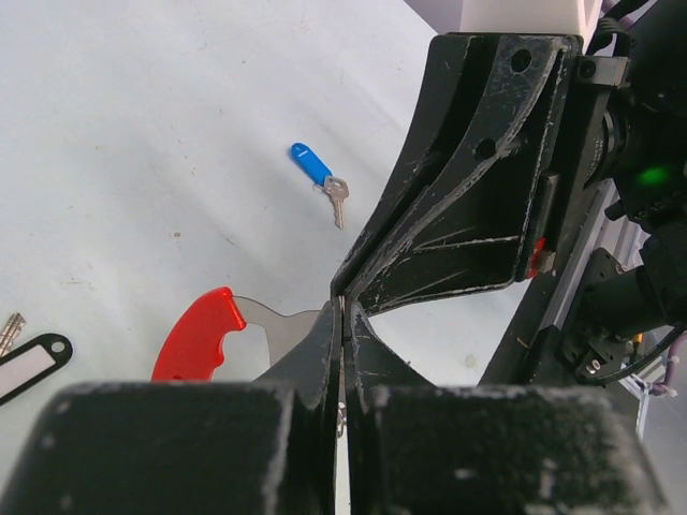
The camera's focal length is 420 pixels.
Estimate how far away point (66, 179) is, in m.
0.277
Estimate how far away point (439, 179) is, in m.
0.162
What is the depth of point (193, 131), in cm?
34.2
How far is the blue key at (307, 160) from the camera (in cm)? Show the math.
Real size ≈ 4.1 cm
Endpoints: (294, 145), (325, 179)
Size in the image = √((325 − 294)² + (179 − 145)²) = 46 px
Depth = focal length × real size / size in the image = 420 × 4.1 / 46 = 37.4 cm
